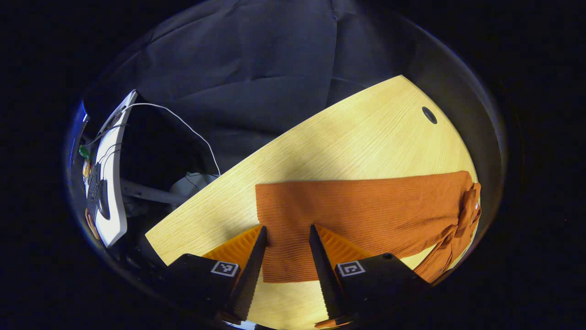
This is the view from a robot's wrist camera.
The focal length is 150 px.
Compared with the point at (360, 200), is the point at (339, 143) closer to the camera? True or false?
false
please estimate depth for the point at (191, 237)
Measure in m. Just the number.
0.126
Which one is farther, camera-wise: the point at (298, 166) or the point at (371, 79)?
point at (371, 79)
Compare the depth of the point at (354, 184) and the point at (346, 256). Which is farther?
point at (354, 184)
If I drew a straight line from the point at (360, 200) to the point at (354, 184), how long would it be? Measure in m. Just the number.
0.022
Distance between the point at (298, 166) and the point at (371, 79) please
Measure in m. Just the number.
0.485
